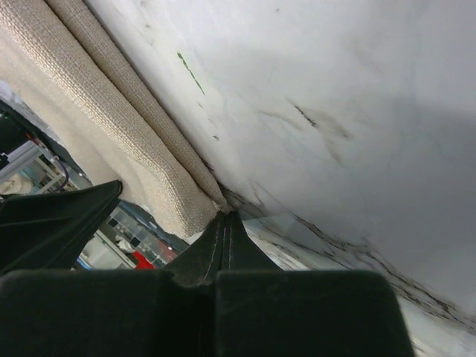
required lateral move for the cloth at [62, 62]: left
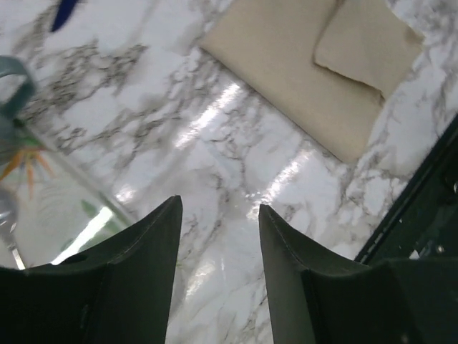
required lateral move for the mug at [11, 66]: left
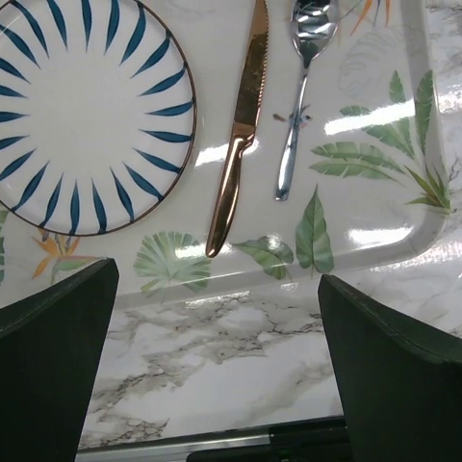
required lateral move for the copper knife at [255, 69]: right
